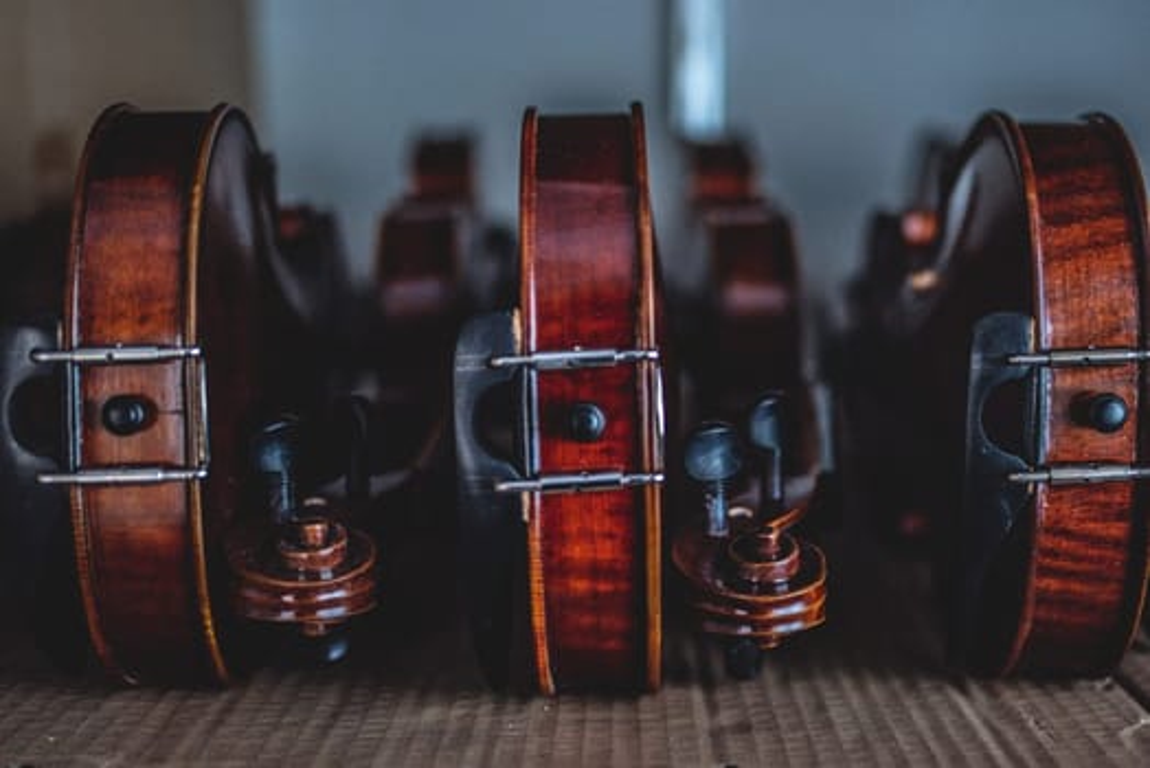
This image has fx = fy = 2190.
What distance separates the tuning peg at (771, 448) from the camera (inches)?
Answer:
About 33.0 inches.
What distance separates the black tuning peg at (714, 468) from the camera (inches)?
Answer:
About 31.3 inches.
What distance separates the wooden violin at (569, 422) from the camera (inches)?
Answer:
About 30.7 inches.
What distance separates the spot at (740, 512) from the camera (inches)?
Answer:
About 33.0 inches.
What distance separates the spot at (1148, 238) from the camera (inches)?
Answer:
About 31.1 inches.
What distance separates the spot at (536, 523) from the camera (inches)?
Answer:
About 31.0 inches.
